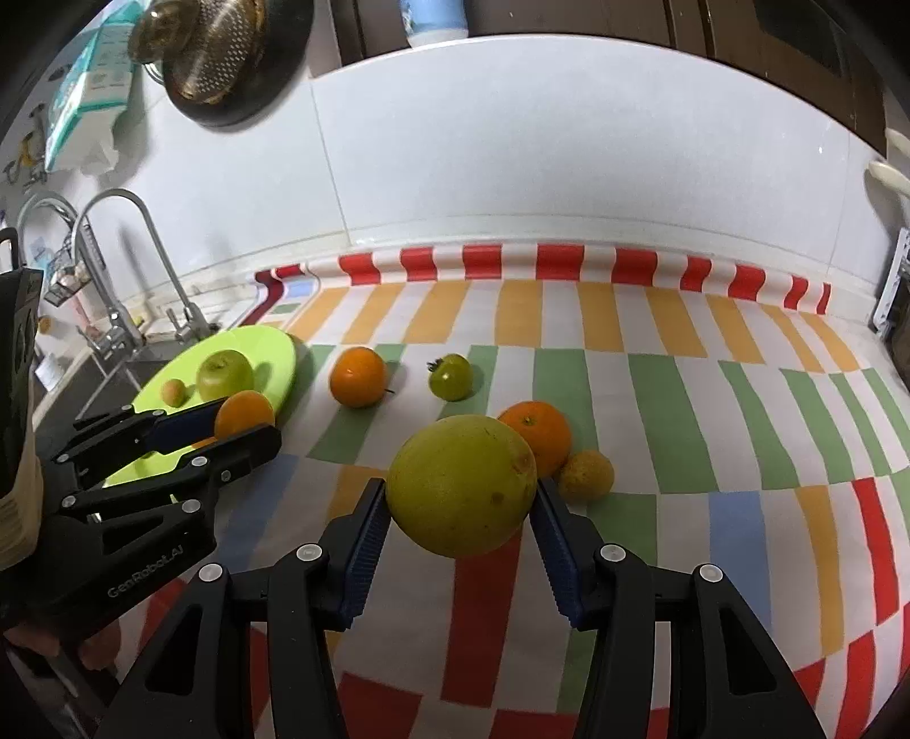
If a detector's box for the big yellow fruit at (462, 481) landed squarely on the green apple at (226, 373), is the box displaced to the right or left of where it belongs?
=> left
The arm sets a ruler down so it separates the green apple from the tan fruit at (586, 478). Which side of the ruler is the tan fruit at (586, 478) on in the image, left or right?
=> right
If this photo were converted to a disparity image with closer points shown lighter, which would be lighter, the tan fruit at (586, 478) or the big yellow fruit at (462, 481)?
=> the big yellow fruit
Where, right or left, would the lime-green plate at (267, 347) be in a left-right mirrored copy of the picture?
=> right
